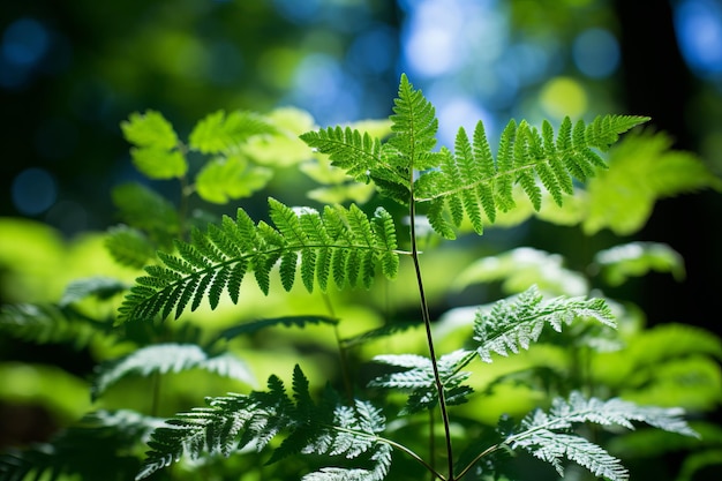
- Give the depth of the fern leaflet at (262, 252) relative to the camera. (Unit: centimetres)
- Its depth is about 37.1cm.
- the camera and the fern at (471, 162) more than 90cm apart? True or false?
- False.
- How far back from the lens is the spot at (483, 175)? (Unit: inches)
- Looks like 15.0in.
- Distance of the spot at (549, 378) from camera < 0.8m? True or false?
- True.
